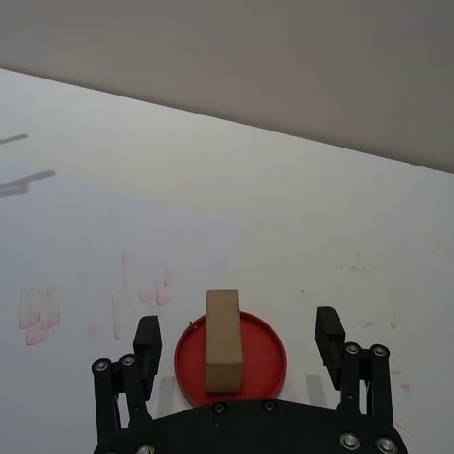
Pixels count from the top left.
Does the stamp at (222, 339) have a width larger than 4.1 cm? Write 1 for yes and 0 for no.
0

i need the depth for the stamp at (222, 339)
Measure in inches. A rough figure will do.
The depth is 7 in.

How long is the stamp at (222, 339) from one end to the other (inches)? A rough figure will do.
I make the stamp at (222, 339) about 2 in.

